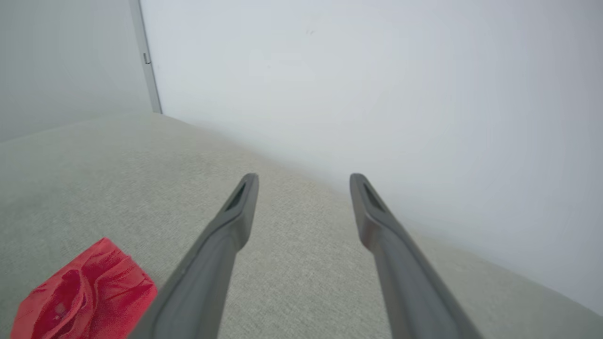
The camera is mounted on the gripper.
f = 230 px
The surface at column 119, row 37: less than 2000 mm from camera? yes
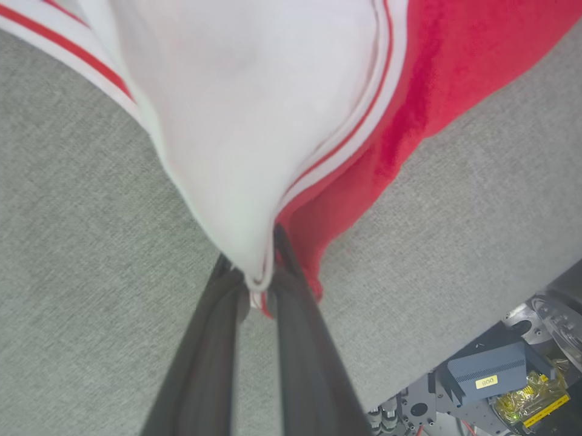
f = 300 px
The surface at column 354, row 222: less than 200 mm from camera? yes
